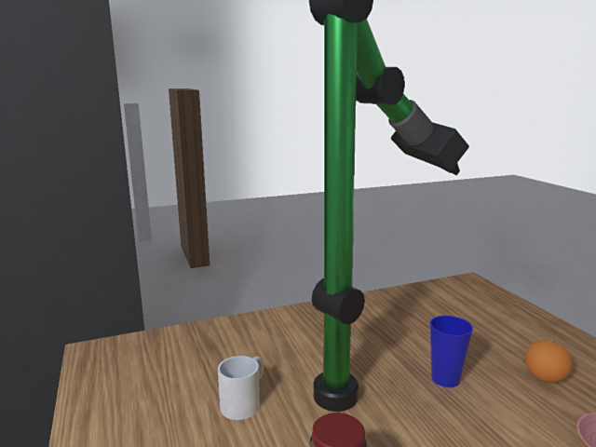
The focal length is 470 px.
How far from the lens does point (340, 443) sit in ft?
1.843

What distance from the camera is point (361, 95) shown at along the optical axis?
77.8 centimetres

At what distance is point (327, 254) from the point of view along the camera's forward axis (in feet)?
2.444

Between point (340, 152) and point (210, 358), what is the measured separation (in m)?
0.525

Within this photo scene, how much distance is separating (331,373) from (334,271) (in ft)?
0.619

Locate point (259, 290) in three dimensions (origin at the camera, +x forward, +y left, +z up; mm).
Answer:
(2908, 237, -408)

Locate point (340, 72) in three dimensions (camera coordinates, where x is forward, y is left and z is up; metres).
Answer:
(0.652, -0.059, 0.209)

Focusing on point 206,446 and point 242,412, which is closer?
point 206,446

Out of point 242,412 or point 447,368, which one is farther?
point 447,368

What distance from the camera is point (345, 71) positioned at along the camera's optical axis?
0.652 m

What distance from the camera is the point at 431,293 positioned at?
4.089ft

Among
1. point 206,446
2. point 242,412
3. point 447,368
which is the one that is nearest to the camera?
point 206,446

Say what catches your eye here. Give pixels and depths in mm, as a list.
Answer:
- mug [239,390]: 773 mm
- cup [449,349]: 836 mm

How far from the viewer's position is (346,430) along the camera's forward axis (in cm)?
58.3

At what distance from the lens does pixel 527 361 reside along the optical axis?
884mm

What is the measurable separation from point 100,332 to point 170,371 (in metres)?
0.480

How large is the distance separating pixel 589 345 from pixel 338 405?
0.590 metres

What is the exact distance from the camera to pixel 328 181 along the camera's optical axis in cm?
70.7
